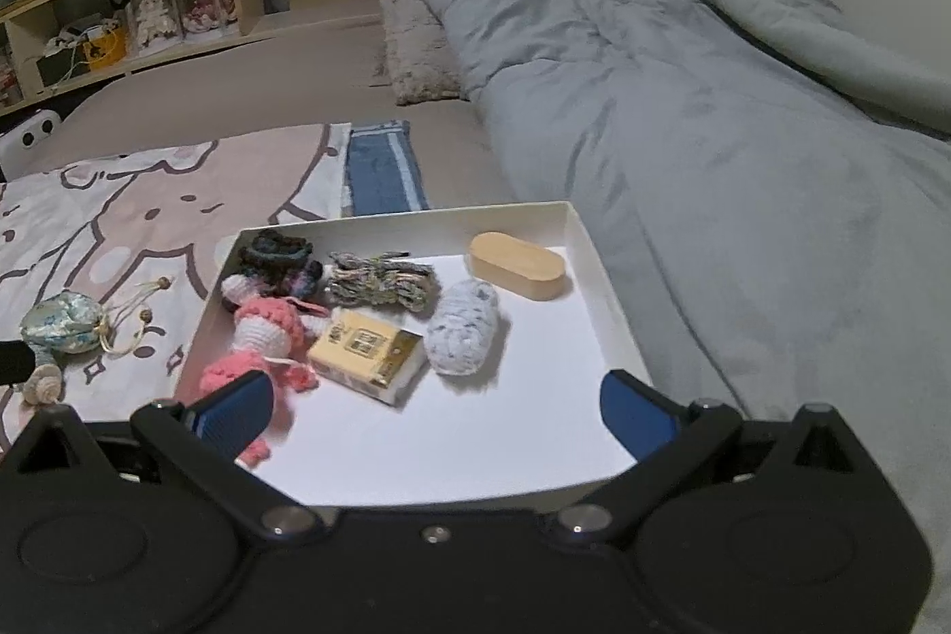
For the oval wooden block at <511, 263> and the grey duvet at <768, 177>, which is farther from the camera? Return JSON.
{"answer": "oval wooden block"}
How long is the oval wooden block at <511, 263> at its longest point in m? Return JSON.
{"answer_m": 0.091}
